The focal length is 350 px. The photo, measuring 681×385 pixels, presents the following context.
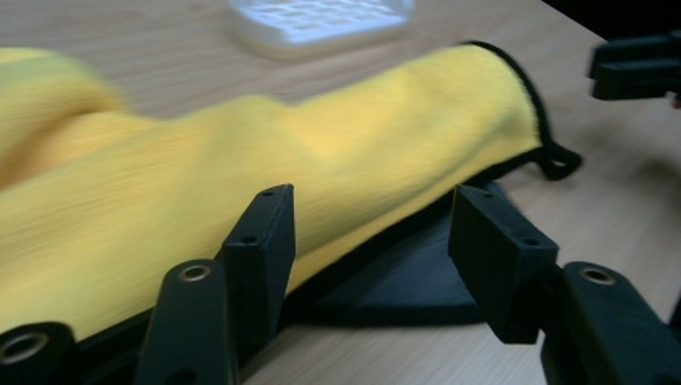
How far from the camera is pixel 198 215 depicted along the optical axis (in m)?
0.124

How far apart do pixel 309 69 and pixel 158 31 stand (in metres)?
0.110

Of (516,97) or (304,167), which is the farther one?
(516,97)

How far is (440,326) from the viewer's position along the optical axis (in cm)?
16.7

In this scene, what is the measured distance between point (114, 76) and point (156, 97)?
3.0 cm

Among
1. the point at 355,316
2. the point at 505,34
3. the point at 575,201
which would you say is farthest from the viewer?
the point at 505,34

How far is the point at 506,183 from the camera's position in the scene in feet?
0.775

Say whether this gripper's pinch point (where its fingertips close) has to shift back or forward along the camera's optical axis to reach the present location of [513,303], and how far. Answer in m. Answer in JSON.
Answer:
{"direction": "back", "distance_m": 0.039}

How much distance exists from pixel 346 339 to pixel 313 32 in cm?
22.0

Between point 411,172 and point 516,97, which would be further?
point 516,97

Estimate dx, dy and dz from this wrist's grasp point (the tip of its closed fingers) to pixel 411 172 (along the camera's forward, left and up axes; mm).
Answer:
(54, -24, 12)

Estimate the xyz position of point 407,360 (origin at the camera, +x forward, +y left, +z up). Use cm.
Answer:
(15.5, -2.9, -7.5)

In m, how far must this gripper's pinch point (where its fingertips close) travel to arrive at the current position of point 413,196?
0.065

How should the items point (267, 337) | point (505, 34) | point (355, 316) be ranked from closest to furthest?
point (267, 337)
point (355, 316)
point (505, 34)

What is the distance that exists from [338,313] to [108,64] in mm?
204

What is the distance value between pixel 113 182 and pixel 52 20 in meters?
0.177

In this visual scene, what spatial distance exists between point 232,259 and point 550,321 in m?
0.065

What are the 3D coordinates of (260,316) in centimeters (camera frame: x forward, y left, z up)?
(7.5, 1.7, -2.7)

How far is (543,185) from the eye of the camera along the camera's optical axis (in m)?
0.245

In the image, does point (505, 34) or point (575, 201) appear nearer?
point (575, 201)

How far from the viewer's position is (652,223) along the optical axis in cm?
24.9

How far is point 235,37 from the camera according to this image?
0.863 ft

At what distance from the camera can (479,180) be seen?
0.694ft

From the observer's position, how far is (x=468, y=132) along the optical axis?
188 mm

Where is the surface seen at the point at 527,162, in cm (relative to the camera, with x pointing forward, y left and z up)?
(23.9, -12.8, 2.1)

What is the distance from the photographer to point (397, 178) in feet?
0.528

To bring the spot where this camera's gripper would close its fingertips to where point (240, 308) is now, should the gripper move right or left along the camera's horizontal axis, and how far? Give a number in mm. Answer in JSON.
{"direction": "left", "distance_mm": 31}
